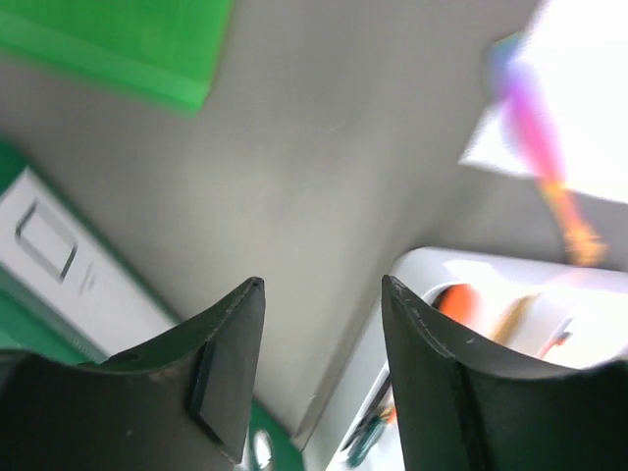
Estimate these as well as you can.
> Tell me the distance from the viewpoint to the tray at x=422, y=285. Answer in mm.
233 mm.
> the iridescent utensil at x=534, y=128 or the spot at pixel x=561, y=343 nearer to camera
The iridescent utensil at x=534, y=128.
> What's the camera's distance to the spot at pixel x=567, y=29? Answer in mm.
199 mm.
